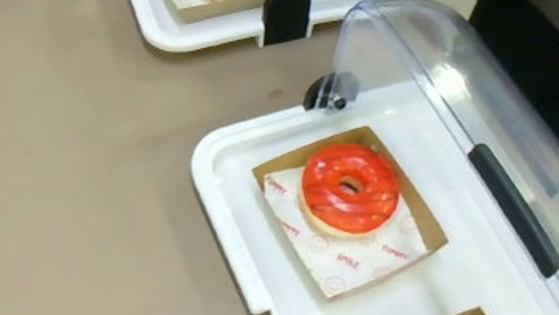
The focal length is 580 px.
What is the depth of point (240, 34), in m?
0.599
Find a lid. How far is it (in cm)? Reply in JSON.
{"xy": [398, 42], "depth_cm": 41.1}
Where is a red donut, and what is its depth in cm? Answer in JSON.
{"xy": [348, 183], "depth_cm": 52.2}
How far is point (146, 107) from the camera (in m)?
0.567
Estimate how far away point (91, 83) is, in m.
0.571
